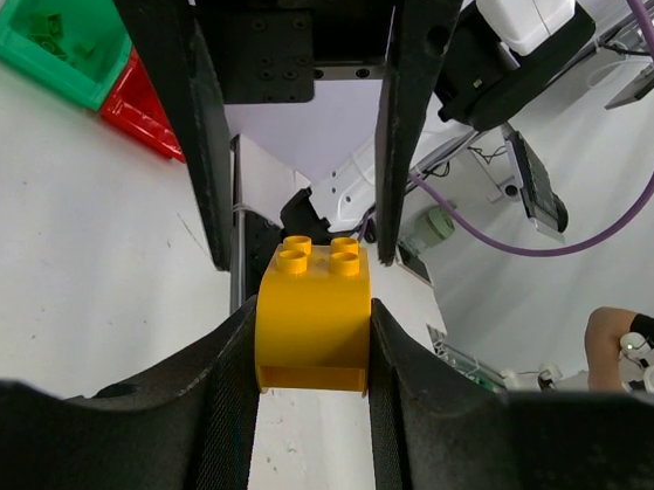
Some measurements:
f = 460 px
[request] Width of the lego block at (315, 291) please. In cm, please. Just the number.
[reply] 3.1
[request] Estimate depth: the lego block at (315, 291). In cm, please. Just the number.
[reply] 12.9
